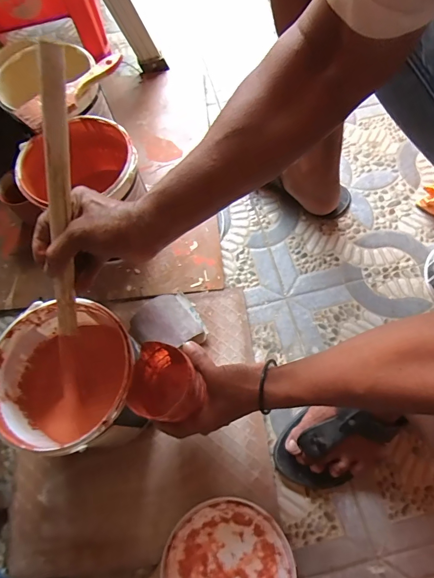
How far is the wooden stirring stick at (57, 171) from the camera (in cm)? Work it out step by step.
Edges: (51, 42), (68, 335)
Physical size ≈ 30.3 cm
Apparent size = √((68 − 51)² + (335 − 42)²) = 293 px
Focal length ≈ 360 px
Distance = focal length × physical size / apparent size = 360 × 30.3 / 293 = 37.2 cm
